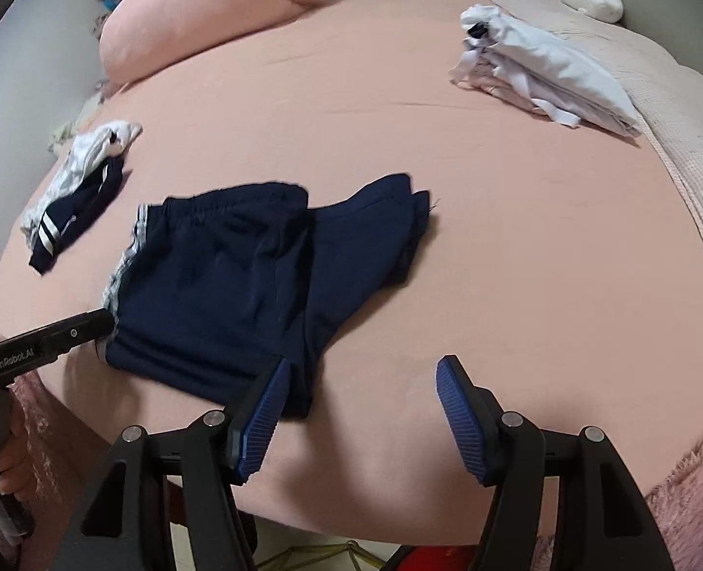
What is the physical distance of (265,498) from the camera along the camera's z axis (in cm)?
12.5

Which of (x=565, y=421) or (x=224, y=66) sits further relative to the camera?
(x=224, y=66)

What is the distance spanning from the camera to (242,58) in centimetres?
44.8

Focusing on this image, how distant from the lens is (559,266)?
0.155 m

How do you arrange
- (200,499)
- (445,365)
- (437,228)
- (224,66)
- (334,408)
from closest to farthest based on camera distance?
1. (200,499)
2. (445,365)
3. (334,408)
4. (437,228)
5. (224,66)

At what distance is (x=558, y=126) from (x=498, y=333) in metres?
0.240

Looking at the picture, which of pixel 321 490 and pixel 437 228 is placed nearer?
pixel 321 490

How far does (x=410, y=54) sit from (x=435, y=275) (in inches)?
14.33

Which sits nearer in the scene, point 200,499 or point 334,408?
point 200,499

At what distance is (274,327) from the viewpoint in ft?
0.510

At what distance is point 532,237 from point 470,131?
12.0 cm

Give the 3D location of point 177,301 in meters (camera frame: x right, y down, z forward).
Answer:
(-0.110, 0.010, 0.164)

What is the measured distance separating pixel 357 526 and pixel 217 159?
32.3 cm

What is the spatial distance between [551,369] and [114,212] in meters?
0.439

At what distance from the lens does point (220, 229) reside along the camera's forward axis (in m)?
0.173

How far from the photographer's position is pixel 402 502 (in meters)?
0.115

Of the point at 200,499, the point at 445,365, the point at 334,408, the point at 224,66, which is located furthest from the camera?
the point at 224,66

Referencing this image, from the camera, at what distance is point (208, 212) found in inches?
6.86

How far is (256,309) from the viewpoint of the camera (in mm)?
159

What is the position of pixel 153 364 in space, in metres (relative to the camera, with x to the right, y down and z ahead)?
(-0.130, 0.051, 0.158)

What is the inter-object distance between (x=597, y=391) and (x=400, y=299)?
13.1 centimetres

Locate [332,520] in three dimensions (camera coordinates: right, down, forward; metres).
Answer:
(-0.011, 0.118, 0.116)

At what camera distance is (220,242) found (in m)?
0.174
